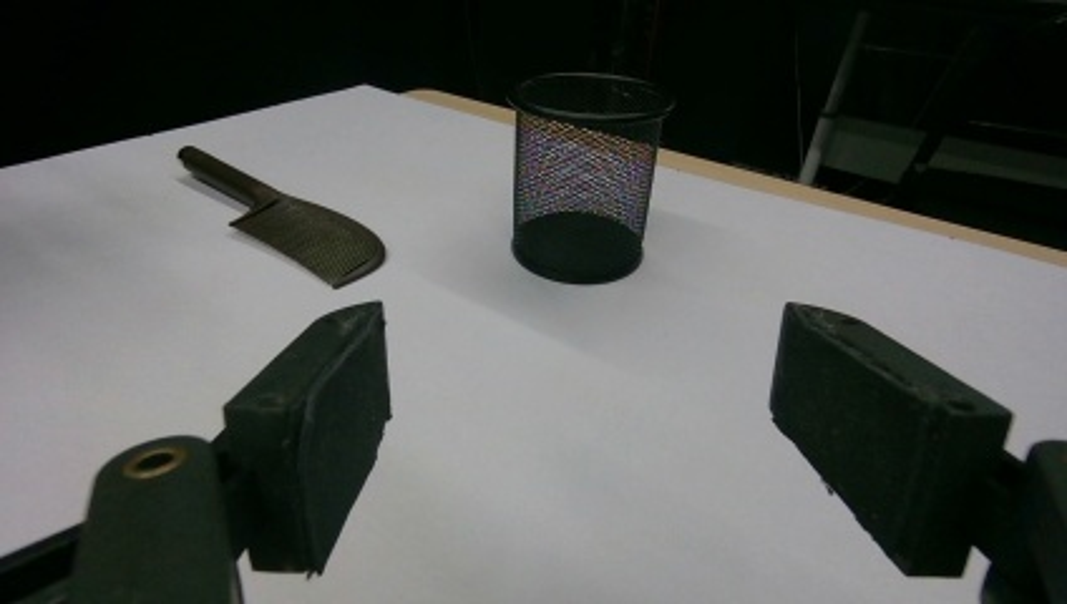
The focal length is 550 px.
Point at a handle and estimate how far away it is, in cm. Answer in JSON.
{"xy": [210, 169], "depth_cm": 38.9}
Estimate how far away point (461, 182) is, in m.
0.430
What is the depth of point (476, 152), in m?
0.484
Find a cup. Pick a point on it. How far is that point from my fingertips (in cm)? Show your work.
Where the fingertips would meet: pixel (575, 333), depth ≈ 11.2 cm
Cup: pixel (590, 117), depth ≈ 26.1 cm
Forward = object depth - fingertip depth = 26.1 - 11.2 = 14.9 cm
Right of the fingertips ≈ 1.9 cm
Down from the fingertips ≈ -9.4 cm
Distance = √(forward² + right² + down²) = √(14.9² + 1.9² + (-9.4)²) = 17.7 cm
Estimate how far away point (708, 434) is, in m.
0.231
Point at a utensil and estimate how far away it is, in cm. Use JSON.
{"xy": [313, 232], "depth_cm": 34.3}
